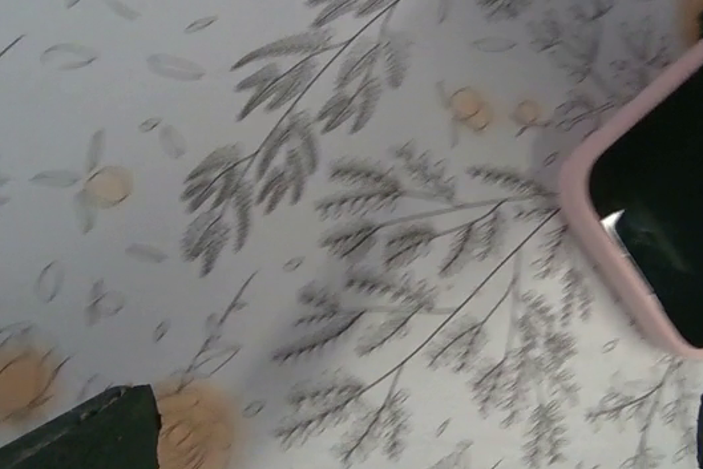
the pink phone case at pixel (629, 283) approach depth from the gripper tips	7 centimeters
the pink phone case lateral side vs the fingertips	right
